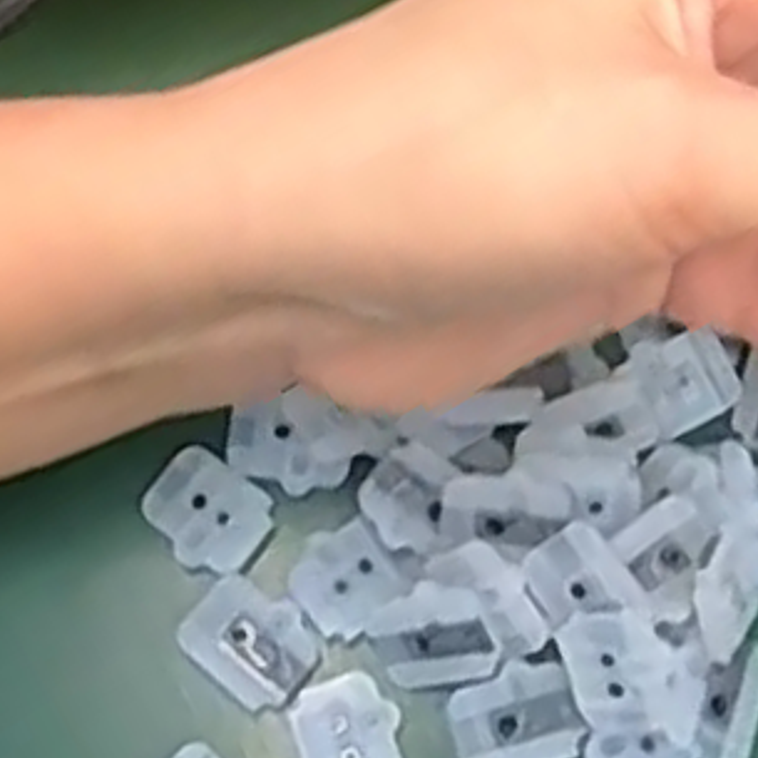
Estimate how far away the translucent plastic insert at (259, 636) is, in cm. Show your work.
Opposite edges: (200, 599), (303, 687)
Real span ≈ 2.3 cm
Span in pixels = √((303 - 200)² + (687 - 599)²) = 135 px
Focal length ≈ 1520 px
Distance from the camera = focal length × real span / span in pixels = 1520 × 2.3 / 135 = 25.9 cm
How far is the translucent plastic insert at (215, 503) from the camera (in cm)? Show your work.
Opposite edges: (157, 477), (257, 553)
Real span ≈ 2.2 cm
Span in pixels = √((257 - 157)² + (553 - 477)²) = 126 px
Distance from the camera = focal length × real span / span in pixels = 1520 × 2.2 / 126 = 26.5 cm
